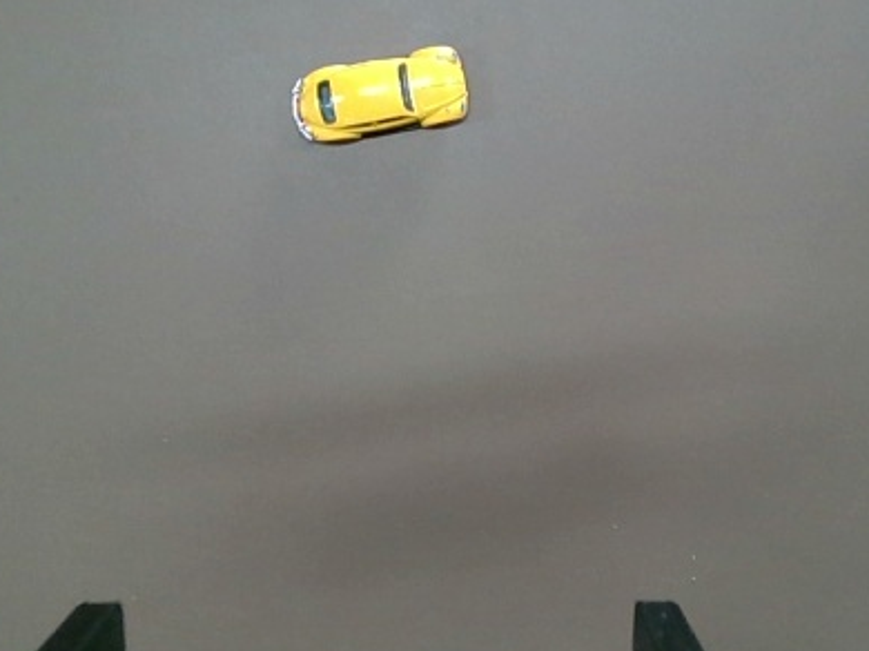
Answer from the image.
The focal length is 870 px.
The gripper's remaining advance to be level with the yellow beetle car is 37.7 centimetres.
For alignment with the yellow beetle car, the direction of travel is left.
For the arm to point straight at the yellow beetle car, its up/down shift in the gripper's own frame is 14.9 centimetres up.
